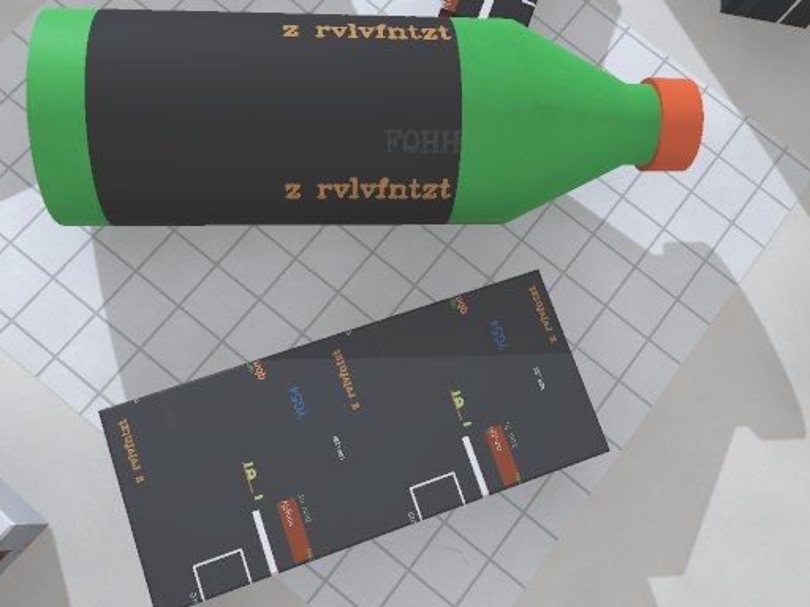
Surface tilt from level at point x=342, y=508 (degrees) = 0°
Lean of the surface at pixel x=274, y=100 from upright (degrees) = 75°
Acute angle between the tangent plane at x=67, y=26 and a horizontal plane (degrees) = 28°
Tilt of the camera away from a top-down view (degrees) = 15°
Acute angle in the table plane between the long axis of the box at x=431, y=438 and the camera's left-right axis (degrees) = 20°
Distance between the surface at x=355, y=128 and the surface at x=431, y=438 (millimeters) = 91mm
